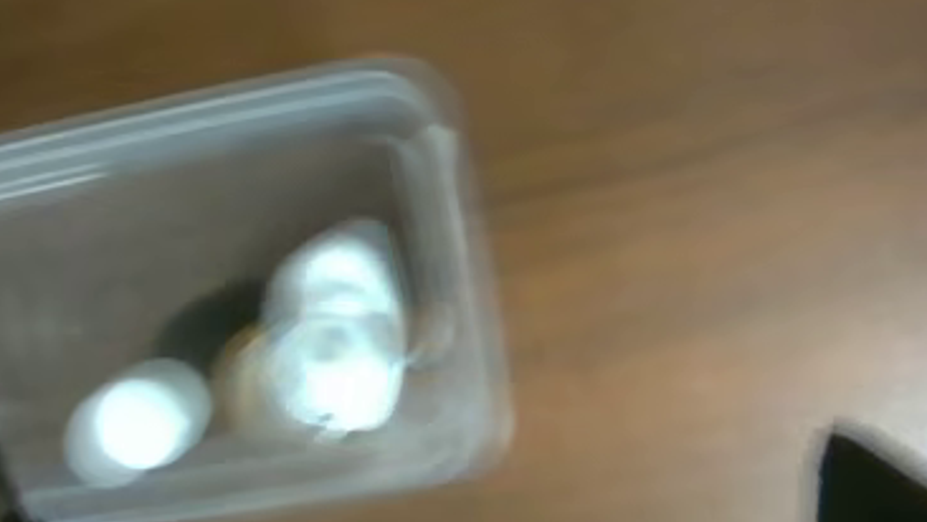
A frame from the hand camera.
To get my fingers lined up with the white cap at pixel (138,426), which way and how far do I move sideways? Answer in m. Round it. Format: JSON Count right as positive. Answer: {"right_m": -0.09}
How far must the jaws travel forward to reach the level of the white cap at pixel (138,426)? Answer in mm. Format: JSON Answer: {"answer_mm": 153}
